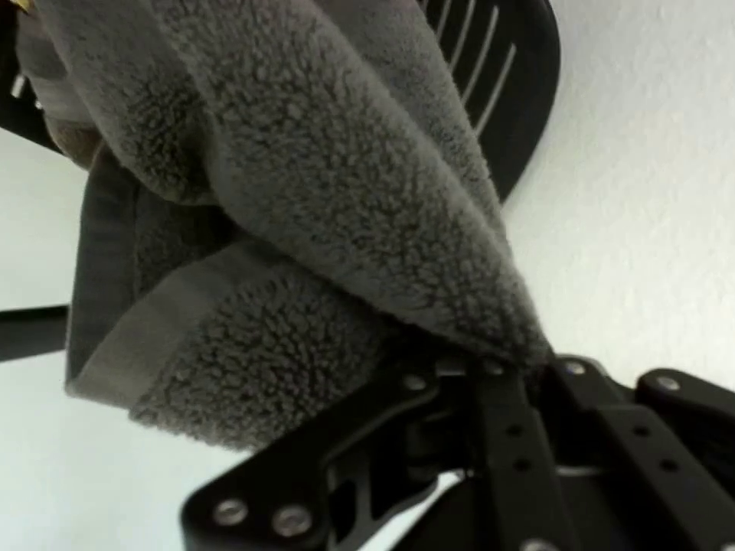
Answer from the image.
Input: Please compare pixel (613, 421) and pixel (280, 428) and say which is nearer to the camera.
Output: pixel (613, 421)
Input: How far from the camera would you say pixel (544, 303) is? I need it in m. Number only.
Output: 0.554
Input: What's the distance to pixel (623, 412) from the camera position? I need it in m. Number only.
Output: 0.100
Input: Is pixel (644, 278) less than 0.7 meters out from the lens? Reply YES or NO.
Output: YES
